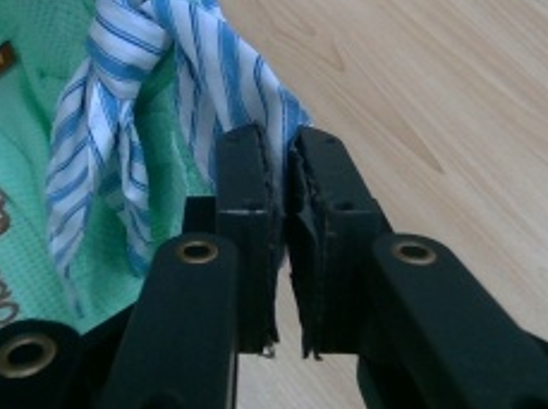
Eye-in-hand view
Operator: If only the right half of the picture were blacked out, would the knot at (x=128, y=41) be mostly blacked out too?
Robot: No
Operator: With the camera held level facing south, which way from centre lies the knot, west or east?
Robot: East
